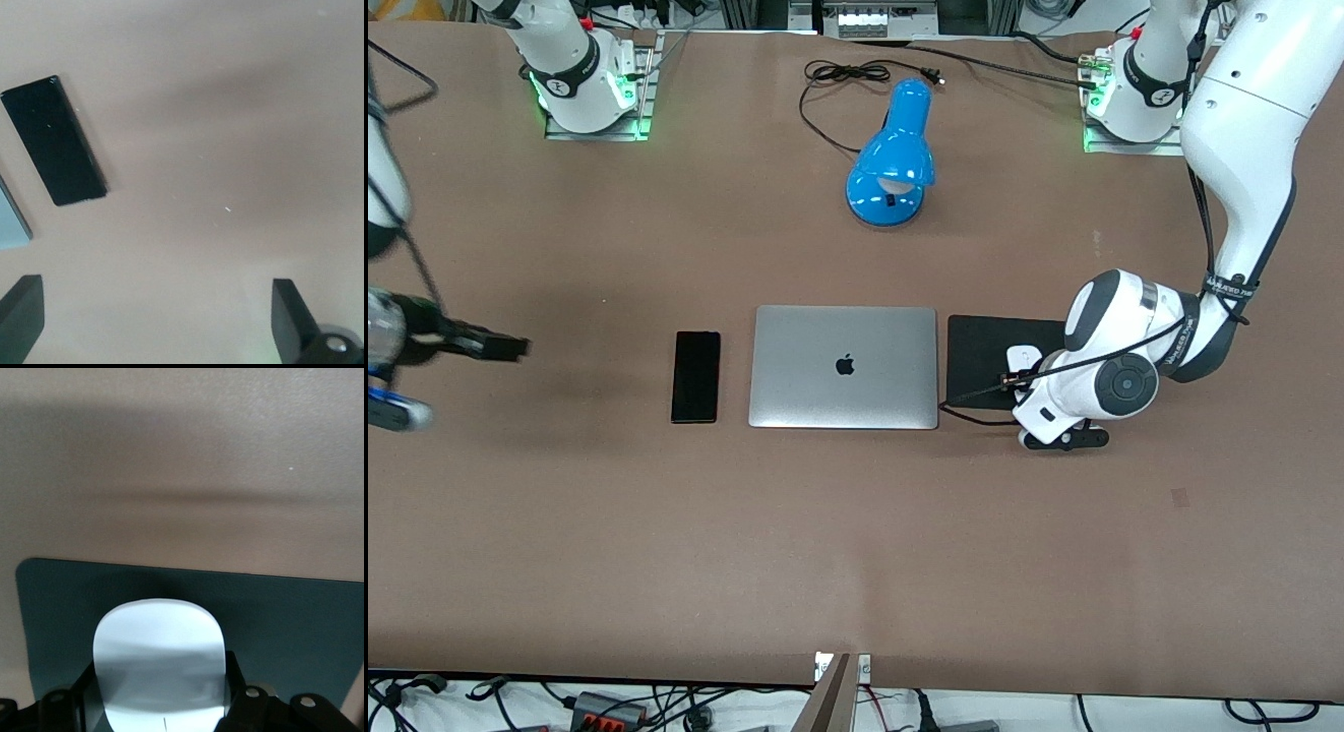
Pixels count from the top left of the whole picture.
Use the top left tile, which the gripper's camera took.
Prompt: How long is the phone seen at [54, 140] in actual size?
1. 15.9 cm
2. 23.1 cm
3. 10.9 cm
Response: 1. 15.9 cm

